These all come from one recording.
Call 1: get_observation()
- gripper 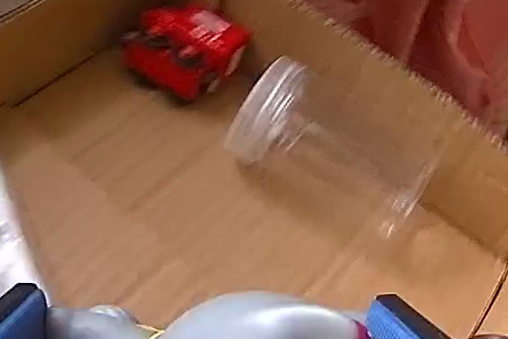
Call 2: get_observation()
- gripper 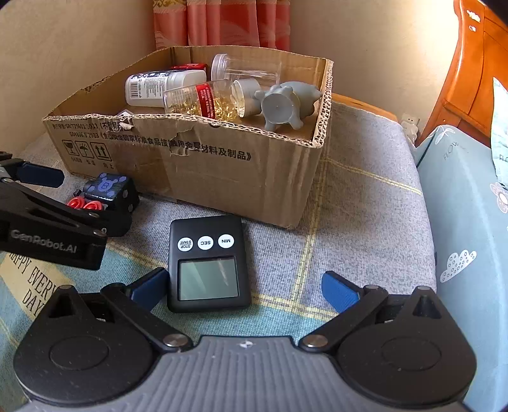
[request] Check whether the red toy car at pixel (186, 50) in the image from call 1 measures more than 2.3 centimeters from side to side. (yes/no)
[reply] Yes.
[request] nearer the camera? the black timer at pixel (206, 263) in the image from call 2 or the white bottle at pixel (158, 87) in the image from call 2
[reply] The closer one is the black timer.
